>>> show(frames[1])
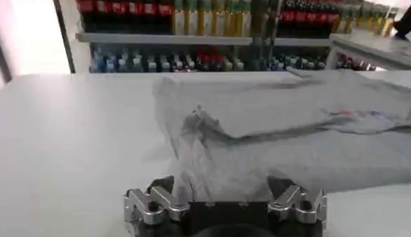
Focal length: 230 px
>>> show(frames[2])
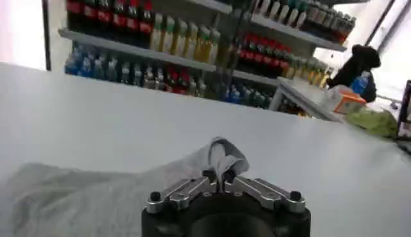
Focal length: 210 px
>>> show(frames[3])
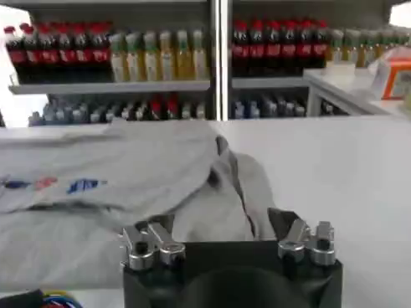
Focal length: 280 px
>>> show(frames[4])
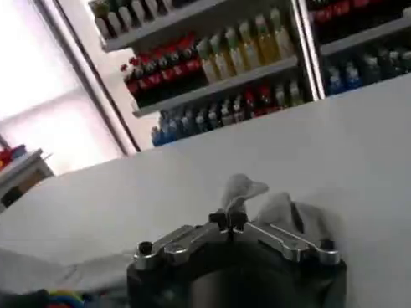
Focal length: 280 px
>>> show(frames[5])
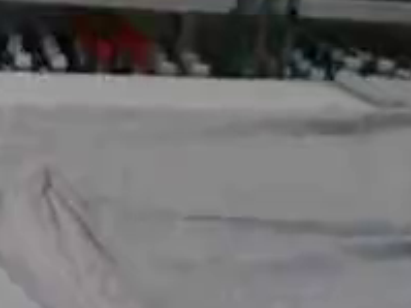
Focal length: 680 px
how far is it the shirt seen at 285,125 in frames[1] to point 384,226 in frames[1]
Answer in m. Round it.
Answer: The segment joining the shirt seen at 285,125 in frames[1] and point 384,226 in frames[1] has a length of 0.16 metres.
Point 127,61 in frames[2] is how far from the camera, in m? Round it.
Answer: The camera depth at point 127,61 in frames[2] is 1.39 metres.
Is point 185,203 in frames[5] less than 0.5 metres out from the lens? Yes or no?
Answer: Yes
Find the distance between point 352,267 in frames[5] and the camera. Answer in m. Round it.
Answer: The camera is separated from point 352,267 in frames[5] by 0.31 metres.
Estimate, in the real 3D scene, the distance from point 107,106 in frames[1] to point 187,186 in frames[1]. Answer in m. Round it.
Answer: The vector from point 107,106 in frames[1] to point 187,186 in frames[1] has a length of 0.22 metres.
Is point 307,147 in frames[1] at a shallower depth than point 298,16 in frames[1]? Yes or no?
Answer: Yes
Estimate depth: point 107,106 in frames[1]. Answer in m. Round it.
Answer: The distance from the camera to point 107,106 in frames[1] is 0.37 metres.
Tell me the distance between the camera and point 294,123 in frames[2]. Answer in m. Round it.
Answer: Point 294,123 in frames[2] is at a depth of 0.70 metres.
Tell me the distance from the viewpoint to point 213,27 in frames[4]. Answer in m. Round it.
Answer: The camera is separated from point 213,27 in frames[4] by 1.55 metres.
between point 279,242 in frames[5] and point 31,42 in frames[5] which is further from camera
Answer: Of point 279,242 in frames[5] and point 31,42 in frames[5], the more distant from the viewpoint is point 31,42 in frames[5].
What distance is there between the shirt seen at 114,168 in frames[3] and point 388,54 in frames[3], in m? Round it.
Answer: The segment joining the shirt seen at 114,168 in frames[3] and point 388,54 in frames[3] has a length of 0.76 metres.
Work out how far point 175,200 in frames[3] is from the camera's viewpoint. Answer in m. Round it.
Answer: The camera depth at point 175,200 in frames[3] is 0.31 metres.
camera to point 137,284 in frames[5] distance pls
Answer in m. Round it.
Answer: The camera sees point 137,284 in frames[5] at a depth of 0.28 metres.
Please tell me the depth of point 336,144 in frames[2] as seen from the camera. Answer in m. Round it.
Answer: Point 336,144 in frames[2] has a depth from the camera of 0.66 metres.
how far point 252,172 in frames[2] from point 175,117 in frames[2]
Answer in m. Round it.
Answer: Taking depth into account, point 252,172 in frames[2] and point 175,117 in frames[2] are 0.21 metres apart.
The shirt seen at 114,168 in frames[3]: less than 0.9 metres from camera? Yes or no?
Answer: Yes
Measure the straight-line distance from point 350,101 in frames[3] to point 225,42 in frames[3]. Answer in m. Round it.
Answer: The segment joining point 350,101 in frames[3] and point 225,42 in frames[3] has a length of 0.54 metres.
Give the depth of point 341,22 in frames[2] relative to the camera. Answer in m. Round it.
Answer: Point 341,22 in frames[2] lies at roughly 1.50 metres from the camera.
